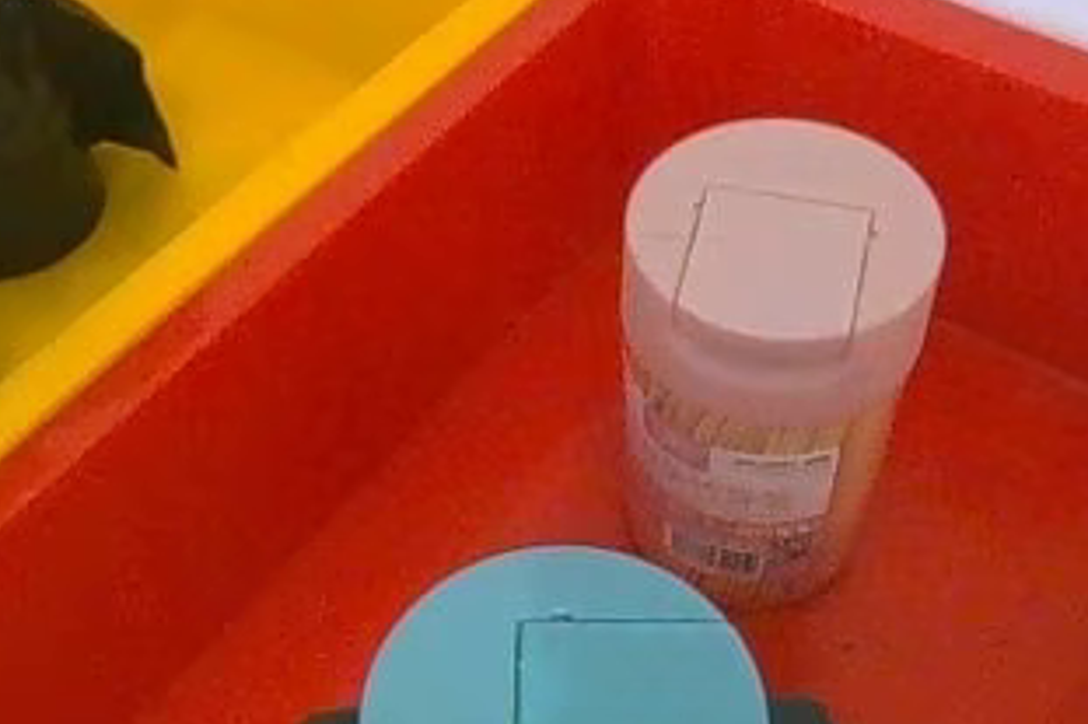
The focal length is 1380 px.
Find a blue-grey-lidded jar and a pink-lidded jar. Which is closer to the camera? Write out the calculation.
Blue-grey-lidded jar: pixel (561, 708), depth: about 15.1 cm
Pink-lidded jar: pixel (788, 243), depth: about 21.3 cm
Compare the depths: 15.1 < 21.3
Closer to the camera: blue-grey-lidded jar
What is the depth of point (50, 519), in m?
0.211
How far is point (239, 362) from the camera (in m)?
0.233
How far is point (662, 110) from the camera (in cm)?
30.8
